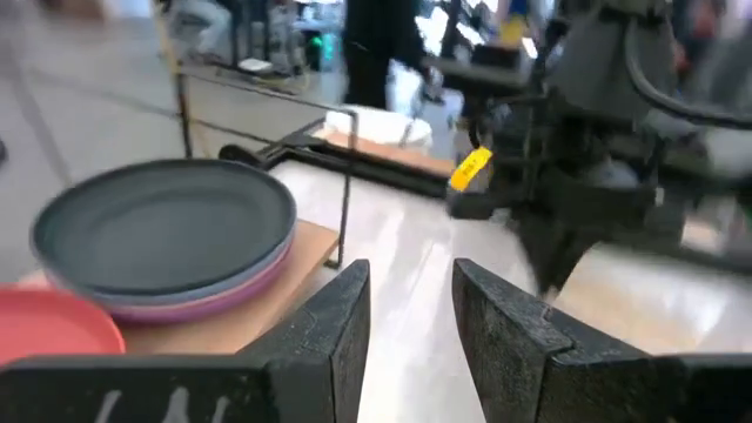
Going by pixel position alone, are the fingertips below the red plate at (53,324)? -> No.
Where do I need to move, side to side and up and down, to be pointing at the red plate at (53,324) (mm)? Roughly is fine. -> Jog 198 mm left and 78 mm down.
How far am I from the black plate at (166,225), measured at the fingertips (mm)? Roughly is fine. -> approx 303 mm
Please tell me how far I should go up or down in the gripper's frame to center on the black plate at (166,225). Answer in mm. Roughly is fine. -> It's 68 mm down in the gripper's frame.
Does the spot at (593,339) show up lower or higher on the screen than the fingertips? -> The spot at (593,339) is lower in the camera image.
